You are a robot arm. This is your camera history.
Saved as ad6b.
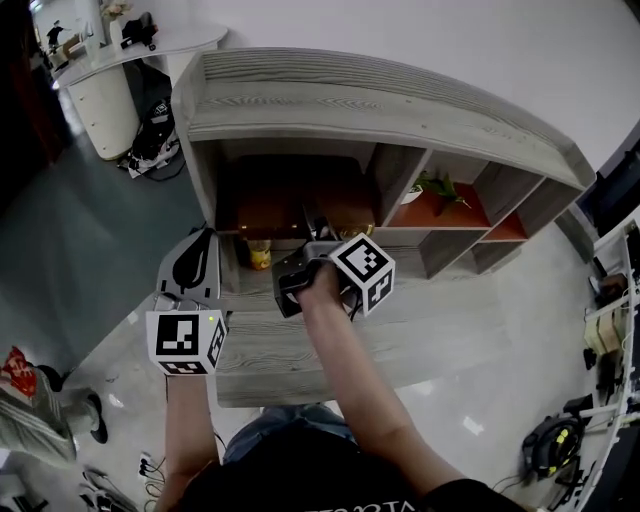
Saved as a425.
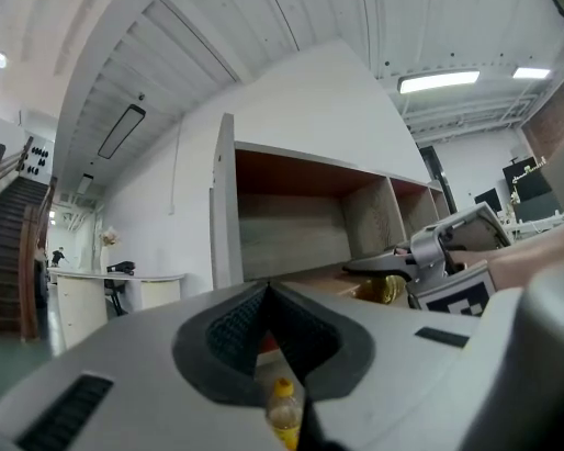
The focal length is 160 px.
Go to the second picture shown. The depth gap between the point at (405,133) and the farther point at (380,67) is 51.1 centimetres.
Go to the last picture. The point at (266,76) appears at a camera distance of 114.4 centimetres.
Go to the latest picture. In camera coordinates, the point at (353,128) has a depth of 85.1 centimetres.
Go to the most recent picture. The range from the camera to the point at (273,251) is 30.2 centimetres.
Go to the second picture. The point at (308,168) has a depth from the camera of 23.0 centimetres.
